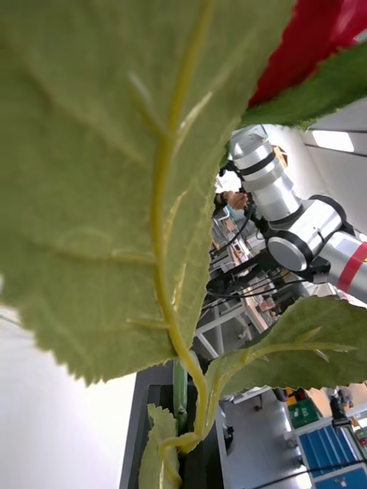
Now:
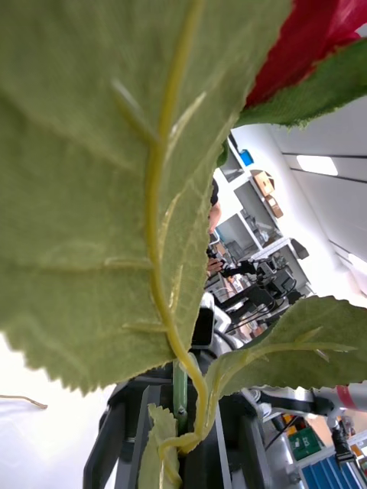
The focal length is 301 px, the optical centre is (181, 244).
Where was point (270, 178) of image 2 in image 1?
[283, 154]
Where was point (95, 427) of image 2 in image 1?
hidden
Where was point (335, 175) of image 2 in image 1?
[351, 151]
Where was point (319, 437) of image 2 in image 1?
[317, 408]
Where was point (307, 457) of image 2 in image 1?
[305, 425]
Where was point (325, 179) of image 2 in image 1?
[340, 155]
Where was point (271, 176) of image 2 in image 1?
[285, 151]
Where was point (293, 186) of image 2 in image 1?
[307, 162]
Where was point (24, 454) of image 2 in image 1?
[52, 380]
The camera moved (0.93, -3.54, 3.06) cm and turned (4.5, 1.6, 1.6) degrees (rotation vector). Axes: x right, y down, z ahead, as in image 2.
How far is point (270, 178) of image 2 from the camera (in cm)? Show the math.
Match in image 1: (283, 154)
Lens distortion: small
Corrected for the turn = (283, 154) rotated by (-4.5, -1.6, -1.6) degrees = (270, 177)
Disparity in y = 177 - 178 = -1 px, too small to triangulate
Estimated depth ≈ 539.1 cm
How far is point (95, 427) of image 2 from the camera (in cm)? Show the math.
Match in image 1: hidden, so can't triangulate
Estimated depth ≈ 54.6 cm
